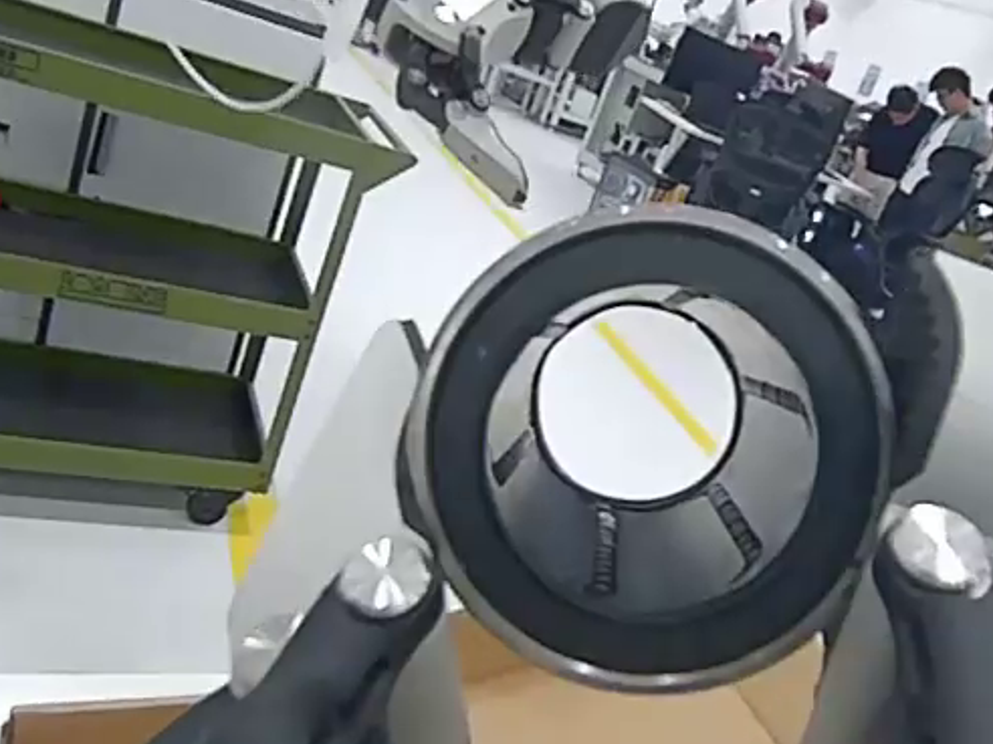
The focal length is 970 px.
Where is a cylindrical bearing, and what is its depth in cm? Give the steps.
Location: (709, 581)
Edges: (402, 449), (891, 449)
Size in pixels = 891 - 402 = 489 px
Physical size ≈ 5.1 cm
Depth = focal length · physical size / size in pixels = 970 · 5.1 / 489 = 10.1 cm
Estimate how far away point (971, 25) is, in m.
6.657
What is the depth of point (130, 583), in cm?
147.2
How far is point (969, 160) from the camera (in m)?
3.612
